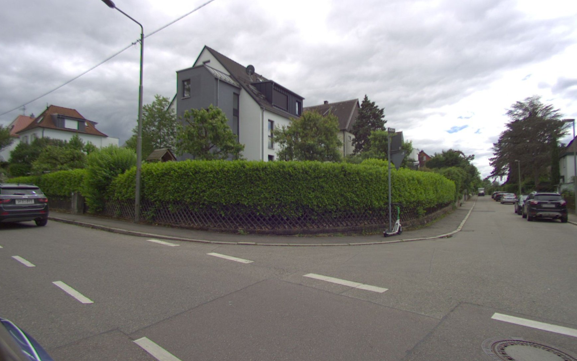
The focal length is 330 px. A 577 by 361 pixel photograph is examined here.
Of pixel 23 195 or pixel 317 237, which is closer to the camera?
pixel 317 237

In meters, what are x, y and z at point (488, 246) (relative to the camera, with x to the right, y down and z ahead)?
(6.29, 2.01, 10.30)

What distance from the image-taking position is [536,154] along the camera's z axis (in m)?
57.4

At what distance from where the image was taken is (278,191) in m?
11.1

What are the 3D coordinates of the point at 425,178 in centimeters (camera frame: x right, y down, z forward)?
(663, -8, 1596)

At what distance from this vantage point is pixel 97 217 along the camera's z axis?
15.5 metres

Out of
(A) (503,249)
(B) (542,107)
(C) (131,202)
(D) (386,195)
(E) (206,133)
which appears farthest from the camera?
(B) (542,107)

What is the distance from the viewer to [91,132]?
174 ft

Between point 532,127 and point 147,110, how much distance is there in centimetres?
6019

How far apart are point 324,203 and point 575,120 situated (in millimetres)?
21351

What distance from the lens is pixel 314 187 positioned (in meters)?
11.4

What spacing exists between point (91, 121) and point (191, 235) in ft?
182

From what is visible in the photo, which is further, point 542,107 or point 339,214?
point 542,107

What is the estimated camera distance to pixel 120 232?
35.8ft

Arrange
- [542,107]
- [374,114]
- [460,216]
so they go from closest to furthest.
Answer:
1. [460,216]
2. [374,114]
3. [542,107]

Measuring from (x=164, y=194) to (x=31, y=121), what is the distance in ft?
212

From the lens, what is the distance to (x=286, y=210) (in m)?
11.2

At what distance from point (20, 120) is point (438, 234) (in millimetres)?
71380

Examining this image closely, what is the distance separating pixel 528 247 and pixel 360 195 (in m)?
5.38

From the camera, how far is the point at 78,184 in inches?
698

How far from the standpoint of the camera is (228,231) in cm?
1096

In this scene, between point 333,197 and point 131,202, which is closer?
point 333,197

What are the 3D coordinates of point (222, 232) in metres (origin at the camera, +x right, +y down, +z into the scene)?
(-2.17, 1.68, 10.96)
